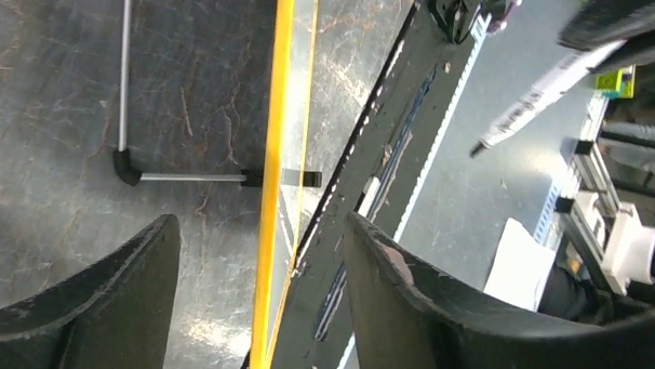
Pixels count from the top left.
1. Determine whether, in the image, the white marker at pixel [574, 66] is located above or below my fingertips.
Above.
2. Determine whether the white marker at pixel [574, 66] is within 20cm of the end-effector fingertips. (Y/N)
Y.
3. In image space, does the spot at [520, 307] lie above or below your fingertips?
Below.
